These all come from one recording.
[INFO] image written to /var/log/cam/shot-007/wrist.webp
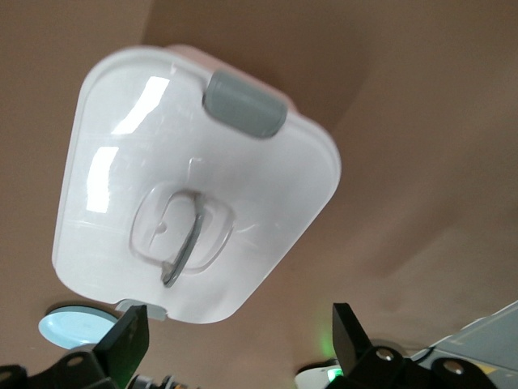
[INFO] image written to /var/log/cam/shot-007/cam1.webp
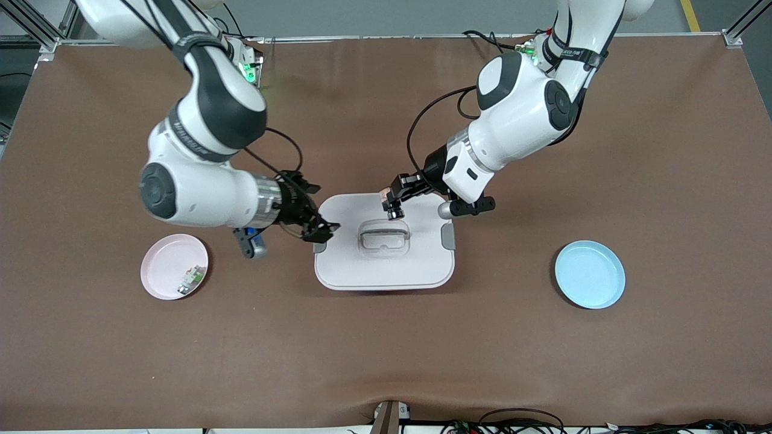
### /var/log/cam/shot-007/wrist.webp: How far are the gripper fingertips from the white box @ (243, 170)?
144mm.

